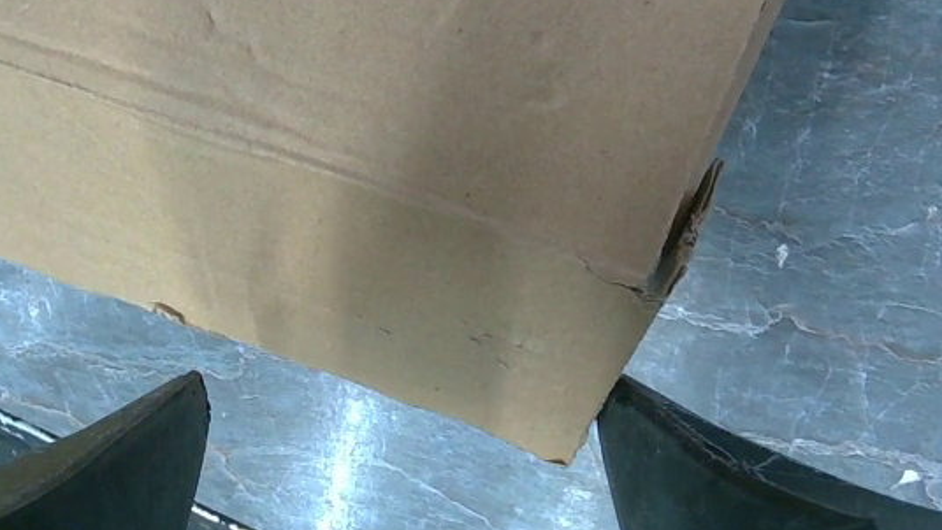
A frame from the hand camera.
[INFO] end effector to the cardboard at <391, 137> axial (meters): 0.010
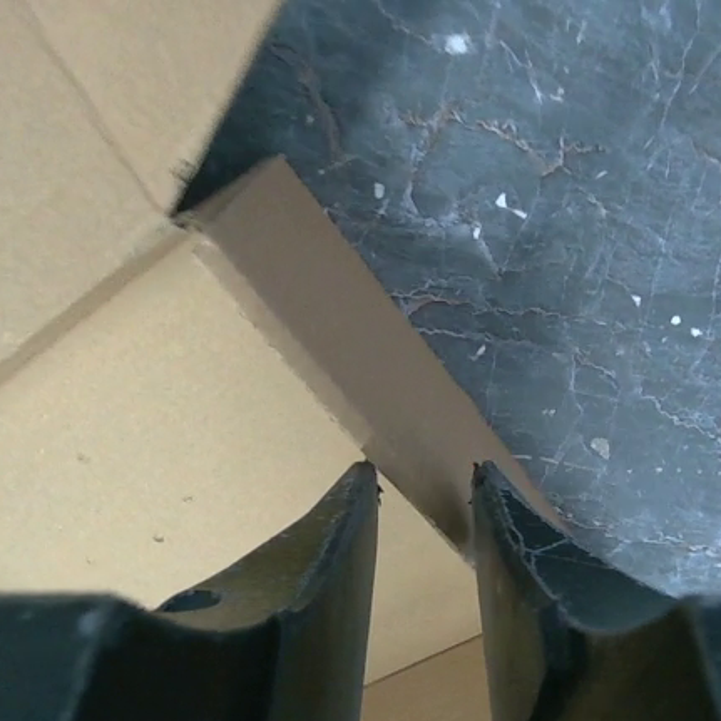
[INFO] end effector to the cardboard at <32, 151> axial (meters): 0.023
